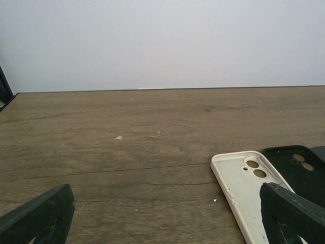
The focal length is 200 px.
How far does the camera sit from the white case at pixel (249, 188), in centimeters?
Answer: 23.6
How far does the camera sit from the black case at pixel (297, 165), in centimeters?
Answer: 27.0
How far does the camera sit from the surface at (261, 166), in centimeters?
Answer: 26.7
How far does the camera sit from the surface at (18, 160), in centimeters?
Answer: 26.4
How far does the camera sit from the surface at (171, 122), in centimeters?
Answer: 35.0
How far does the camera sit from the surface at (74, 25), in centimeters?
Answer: 39.0
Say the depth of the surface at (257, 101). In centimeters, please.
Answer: 42.6
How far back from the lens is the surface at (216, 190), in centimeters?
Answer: 23.6
